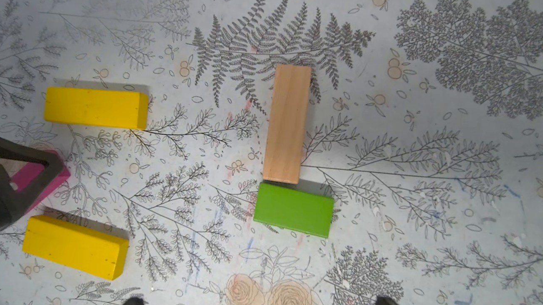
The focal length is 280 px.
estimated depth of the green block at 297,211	22.2 centimeters
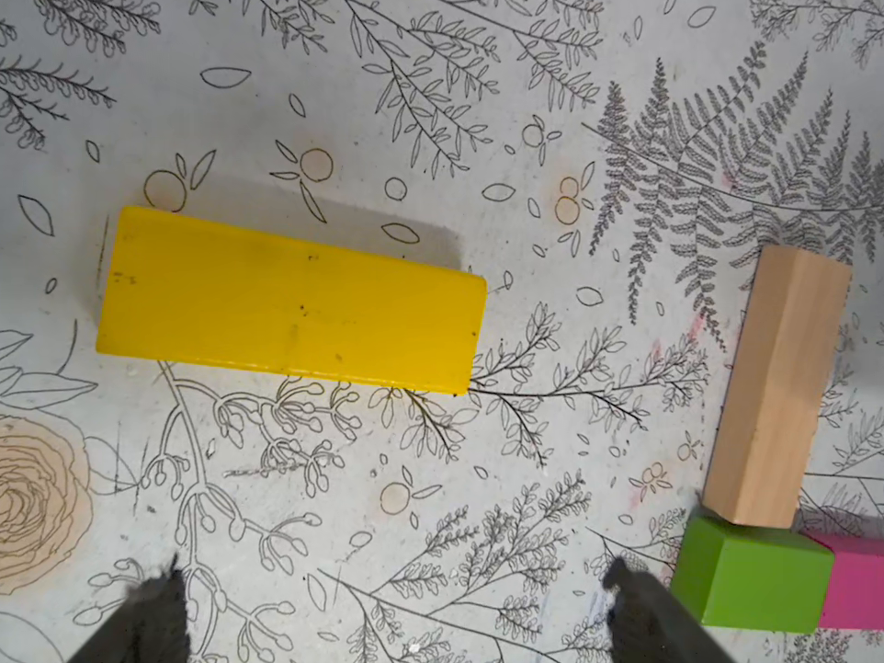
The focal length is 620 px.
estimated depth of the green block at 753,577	20.9 centimeters
